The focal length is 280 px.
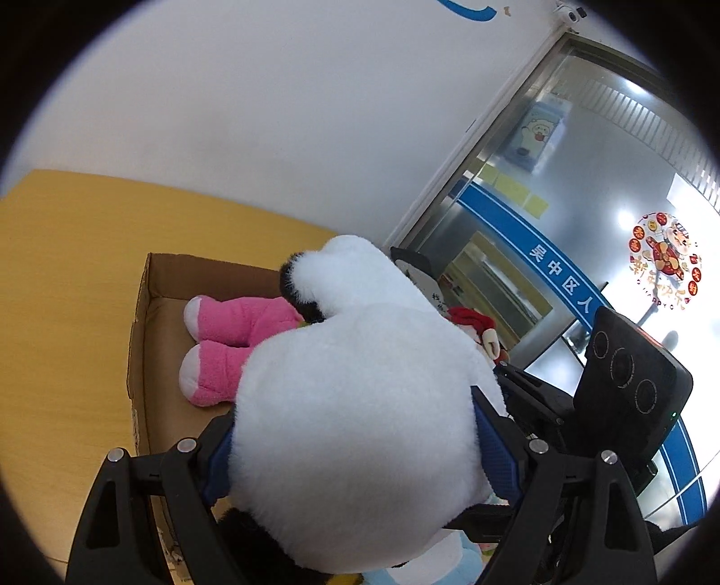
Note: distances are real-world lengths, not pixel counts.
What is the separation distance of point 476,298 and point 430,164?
0.50 metres

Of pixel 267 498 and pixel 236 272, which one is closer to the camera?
pixel 267 498

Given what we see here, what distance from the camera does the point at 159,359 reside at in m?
0.27

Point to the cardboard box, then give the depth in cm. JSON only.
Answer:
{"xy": [140, 360], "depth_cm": 23.1}

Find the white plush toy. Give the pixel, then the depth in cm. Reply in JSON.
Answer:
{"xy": [360, 428], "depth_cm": 8.4}

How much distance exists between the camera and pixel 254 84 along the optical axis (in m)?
0.45

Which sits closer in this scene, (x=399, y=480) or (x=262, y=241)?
(x=399, y=480)

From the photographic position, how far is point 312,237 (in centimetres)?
77.5

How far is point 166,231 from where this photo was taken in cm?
44.0

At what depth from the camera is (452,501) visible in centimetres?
7.7

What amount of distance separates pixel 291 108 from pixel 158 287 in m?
0.54

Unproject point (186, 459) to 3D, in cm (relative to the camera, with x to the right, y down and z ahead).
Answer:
(-5.2, 4.5, 6.2)

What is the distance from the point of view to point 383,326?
4.19 inches

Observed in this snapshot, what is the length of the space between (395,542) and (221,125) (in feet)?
2.50

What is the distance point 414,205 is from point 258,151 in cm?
59.5

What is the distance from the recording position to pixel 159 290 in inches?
12.46

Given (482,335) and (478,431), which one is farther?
(482,335)

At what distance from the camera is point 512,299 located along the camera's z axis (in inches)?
32.24

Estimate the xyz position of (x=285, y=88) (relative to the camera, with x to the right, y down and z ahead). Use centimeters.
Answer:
(-18.0, -53.8, 49.5)

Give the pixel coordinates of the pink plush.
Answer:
(225, 342)
